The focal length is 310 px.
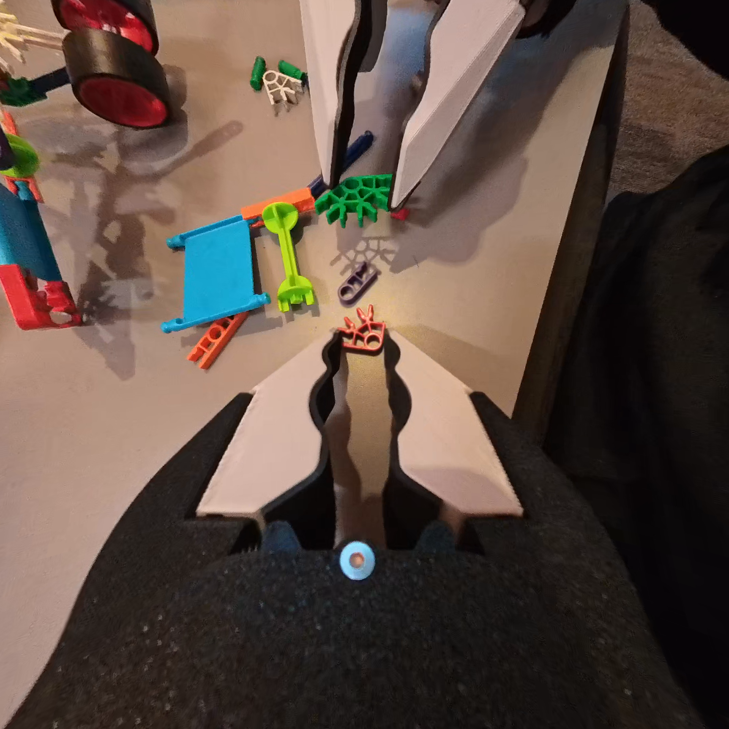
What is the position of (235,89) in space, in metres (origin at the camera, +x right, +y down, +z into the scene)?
(-0.078, -0.168, 0.187)

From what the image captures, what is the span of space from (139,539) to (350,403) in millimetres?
103

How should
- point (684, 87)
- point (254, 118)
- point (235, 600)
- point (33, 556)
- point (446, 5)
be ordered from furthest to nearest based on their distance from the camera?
point (684, 87) > point (254, 118) > point (33, 556) > point (446, 5) > point (235, 600)

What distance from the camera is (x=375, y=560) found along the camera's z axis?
0.170ft

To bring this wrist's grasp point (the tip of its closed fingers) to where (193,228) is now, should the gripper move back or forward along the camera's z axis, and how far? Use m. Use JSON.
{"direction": "forward", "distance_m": 0.022}

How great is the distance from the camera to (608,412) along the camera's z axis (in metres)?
0.193

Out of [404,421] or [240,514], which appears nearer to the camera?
[240,514]

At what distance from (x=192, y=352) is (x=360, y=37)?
0.480 ft

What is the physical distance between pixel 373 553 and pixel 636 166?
147.9 centimetres

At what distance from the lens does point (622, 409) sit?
183 millimetres

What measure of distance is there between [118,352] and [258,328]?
77 millimetres

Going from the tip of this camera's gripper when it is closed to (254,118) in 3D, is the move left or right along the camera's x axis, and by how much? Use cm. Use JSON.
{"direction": "left", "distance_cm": 6.6}

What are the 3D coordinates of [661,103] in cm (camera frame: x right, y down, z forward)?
(101.0, -88.7, 103.8)

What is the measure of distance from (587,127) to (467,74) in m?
0.122

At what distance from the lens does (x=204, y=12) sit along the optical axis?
19.7 centimetres

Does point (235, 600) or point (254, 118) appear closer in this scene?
point (235, 600)

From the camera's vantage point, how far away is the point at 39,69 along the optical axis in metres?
0.197

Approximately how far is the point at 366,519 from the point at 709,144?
64.15 inches

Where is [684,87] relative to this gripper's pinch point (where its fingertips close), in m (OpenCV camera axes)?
(1.091, -0.931, 0.892)

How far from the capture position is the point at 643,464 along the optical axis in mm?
175

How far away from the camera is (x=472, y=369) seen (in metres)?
0.153

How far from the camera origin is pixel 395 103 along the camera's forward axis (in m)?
0.179

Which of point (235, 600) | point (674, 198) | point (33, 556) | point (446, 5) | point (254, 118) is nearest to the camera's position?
point (235, 600)

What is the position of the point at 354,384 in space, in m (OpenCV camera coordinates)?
(-0.005, 0.010, 0.154)

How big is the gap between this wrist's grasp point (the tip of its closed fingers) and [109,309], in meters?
0.142

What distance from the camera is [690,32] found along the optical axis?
201mm

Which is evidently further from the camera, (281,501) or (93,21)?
(93,21)
